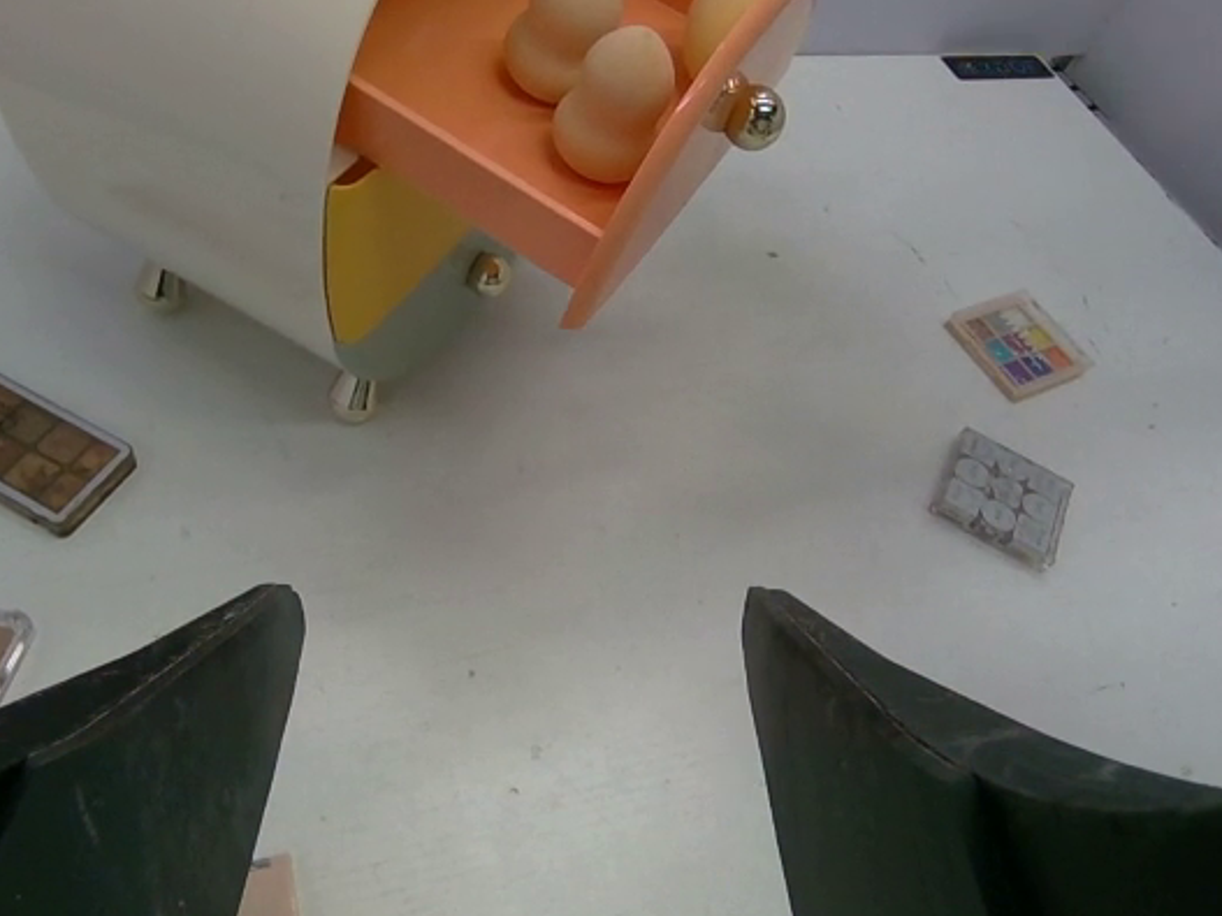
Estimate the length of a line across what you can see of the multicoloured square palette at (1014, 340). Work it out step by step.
Real span ≈ 7.3 cm
Endpoints: (981, 304), (1054, 385)
Span in the image = √((1054 - 981)² + (385 - 304)²) = 109 px
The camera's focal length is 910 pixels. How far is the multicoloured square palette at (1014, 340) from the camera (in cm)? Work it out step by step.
Depth = focal length · real span / span in the image = 910 · 7.3 / 109 = 60.9 cm
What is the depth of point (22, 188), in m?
0.519
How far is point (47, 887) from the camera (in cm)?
7.8
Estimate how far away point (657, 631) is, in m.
0.441
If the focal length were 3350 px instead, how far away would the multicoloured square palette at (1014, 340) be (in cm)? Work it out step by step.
Depth = focal length · real span / span in the image = 3350 · 7.3 / 109 = 224.4 cm
